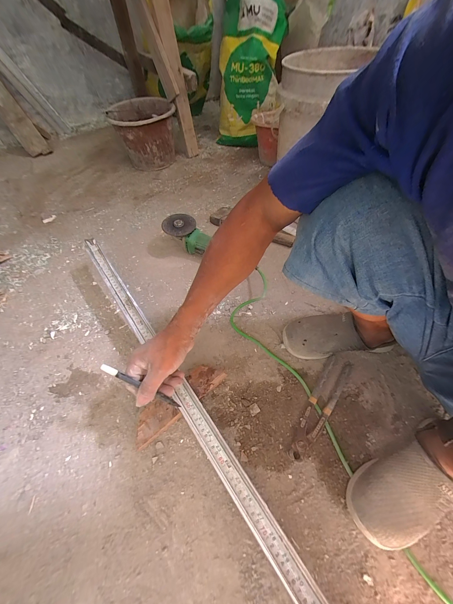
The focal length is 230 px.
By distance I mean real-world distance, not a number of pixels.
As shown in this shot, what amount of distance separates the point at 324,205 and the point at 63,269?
72.4 centimetres

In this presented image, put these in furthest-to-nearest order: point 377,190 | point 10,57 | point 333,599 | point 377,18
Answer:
1. point 10,57
2. point 377,18
3. point 333,599
4. point 377,190

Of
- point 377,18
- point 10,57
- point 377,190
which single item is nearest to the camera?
point 377,190

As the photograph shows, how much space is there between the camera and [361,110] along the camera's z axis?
0.594 ft

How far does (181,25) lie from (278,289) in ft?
3.482

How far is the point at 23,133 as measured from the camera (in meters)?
1.010

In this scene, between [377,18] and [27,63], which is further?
[27,63]

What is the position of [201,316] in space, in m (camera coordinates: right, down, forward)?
(-0.040, 0.022, 0.361)

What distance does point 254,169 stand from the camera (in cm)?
100.9

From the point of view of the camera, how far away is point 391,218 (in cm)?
20.9

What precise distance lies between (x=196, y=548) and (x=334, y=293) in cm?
42.4

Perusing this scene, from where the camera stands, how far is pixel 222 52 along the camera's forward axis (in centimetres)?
85.4

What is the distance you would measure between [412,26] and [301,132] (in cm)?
55.1

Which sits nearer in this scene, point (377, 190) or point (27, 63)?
point (377, 190)

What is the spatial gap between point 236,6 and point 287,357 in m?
1.270

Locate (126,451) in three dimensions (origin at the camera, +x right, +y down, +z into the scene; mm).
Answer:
(-178, 266, 406)

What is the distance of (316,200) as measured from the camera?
246 mm

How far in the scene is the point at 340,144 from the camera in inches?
7.95

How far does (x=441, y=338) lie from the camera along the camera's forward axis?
0.986 ft

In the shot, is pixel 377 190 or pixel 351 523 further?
pixel 351 523

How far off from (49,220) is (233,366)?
829 millimetres

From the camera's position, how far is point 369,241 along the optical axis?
22.1 cm

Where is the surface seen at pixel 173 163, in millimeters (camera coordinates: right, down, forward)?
(-239, -630, 1034)
